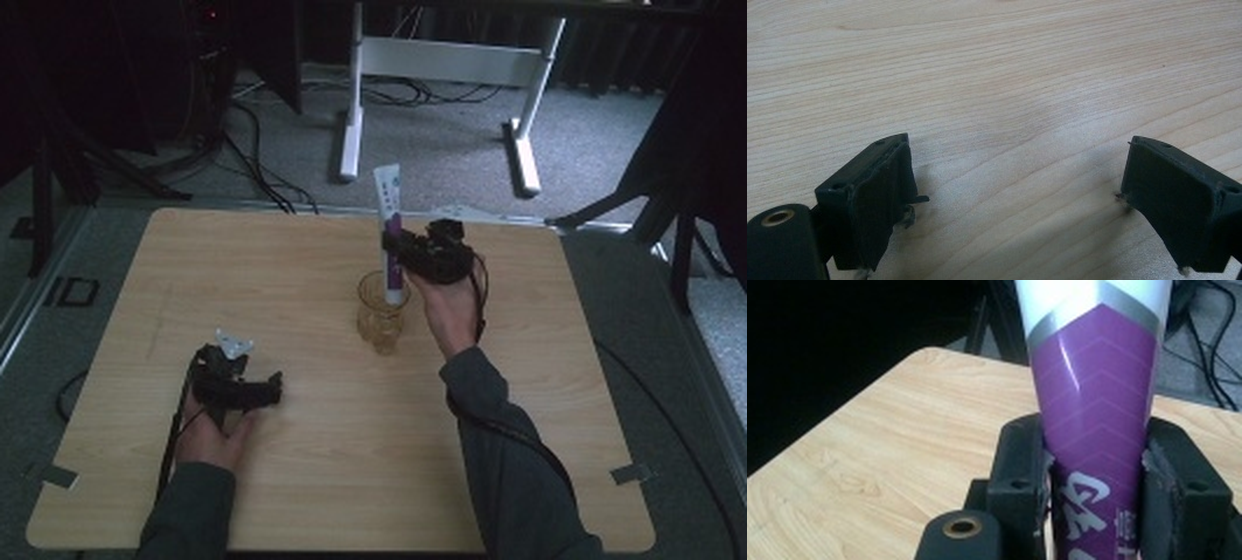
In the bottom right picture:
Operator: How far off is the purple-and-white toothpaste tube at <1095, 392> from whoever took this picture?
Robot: The purple-and-white toothpaste tube at <1095, 392> sits about 7.8 centimeters away.
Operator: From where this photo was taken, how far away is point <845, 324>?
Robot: I'd say 111.3 centimeters.
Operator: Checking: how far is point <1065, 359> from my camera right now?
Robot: I'd say 7.8 centimeters.
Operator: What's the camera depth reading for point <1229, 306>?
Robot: About 156.3 centimeters.
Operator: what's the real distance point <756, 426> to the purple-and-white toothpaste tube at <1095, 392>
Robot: Around 102.7 centimeters, point to point.
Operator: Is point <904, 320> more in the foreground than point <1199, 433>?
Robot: No
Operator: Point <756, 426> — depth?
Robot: About 98.3 centimeters.
